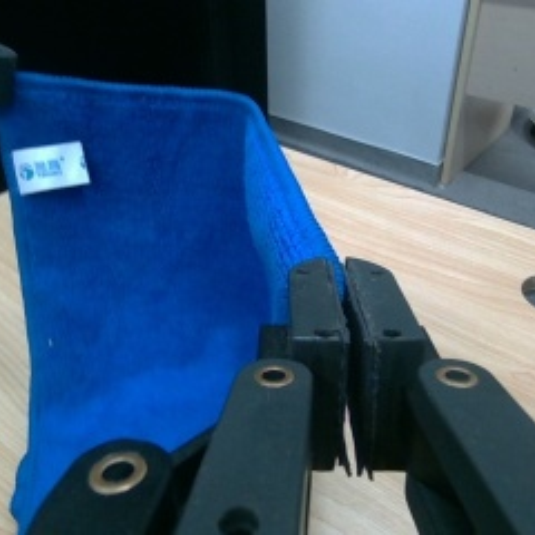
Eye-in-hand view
(1) In a list sorted by decreasing x-coordinate, would an object exactly at the image centre come after or before the blue cloth located at (157, 250)?
Solution: before
(2) Which way does the blue cloth located at (157, 250) travel if it's shoved inward, toward the photo's middle, left or right?
Solution: right
